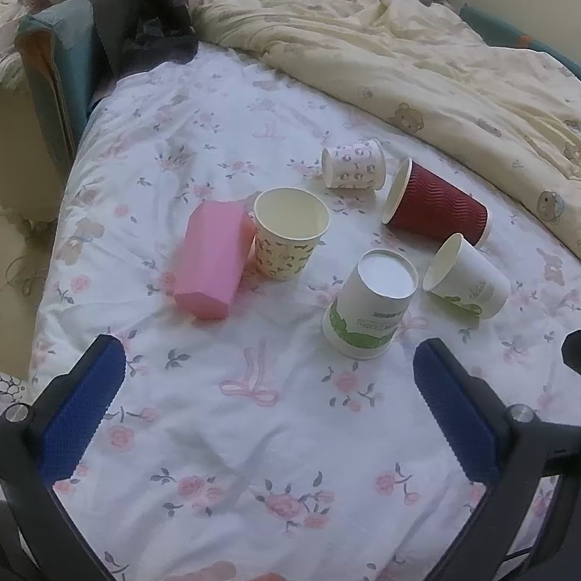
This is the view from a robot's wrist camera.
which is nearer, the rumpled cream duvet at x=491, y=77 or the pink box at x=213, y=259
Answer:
the pink box
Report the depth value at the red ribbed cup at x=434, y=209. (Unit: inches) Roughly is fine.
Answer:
14 in
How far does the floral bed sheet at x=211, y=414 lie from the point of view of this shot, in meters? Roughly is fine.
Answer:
0.24 m
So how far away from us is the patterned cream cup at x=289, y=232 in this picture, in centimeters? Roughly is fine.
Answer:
30 cm
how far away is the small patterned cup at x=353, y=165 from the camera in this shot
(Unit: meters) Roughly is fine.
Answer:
0.42 m
